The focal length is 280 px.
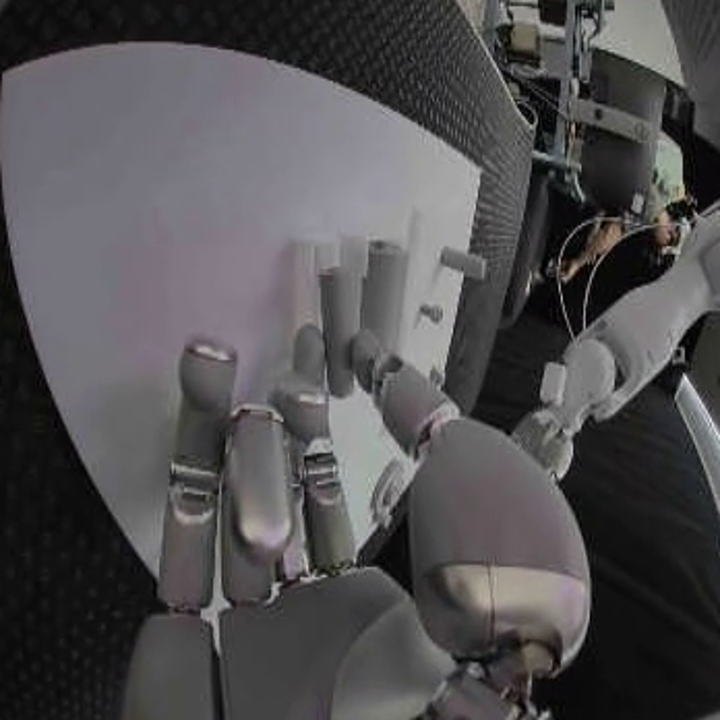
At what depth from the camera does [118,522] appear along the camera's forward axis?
0.084m

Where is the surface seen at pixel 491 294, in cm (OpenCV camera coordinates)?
(27.2, -11.4, 53.9)

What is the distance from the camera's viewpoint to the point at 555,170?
100.4cm

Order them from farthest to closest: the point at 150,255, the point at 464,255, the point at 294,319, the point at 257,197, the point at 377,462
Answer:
1. the point at 377,462
2. the point at 464,255
3. the point at 294,319
4. the point at 257,197
5. the point at 150,255

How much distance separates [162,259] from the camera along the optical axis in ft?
0.272

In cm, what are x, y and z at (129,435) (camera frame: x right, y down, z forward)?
(-9.1, 2.1, 8.5)

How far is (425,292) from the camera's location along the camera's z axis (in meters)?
0.257

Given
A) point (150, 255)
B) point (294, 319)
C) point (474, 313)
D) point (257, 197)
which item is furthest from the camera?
point (474, 313)

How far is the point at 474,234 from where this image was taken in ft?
1.136

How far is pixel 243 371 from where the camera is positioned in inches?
4.91

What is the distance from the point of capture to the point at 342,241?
154mm

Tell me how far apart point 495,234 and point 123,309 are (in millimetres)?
506

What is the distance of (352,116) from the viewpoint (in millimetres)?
132

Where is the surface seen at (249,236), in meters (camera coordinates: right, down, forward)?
(-0.046, -0.043, 0.109)

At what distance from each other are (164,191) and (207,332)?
0.048m

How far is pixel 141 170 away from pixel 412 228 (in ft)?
0.593

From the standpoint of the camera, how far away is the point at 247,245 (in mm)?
110

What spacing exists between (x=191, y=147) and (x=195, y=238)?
0.090 ft

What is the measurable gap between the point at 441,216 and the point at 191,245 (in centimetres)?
21.8

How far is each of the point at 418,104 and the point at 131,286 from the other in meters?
0.203

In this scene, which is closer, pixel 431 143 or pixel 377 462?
pixel 431 143

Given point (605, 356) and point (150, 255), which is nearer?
point (150, 255)

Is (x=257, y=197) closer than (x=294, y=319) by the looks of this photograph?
Yes
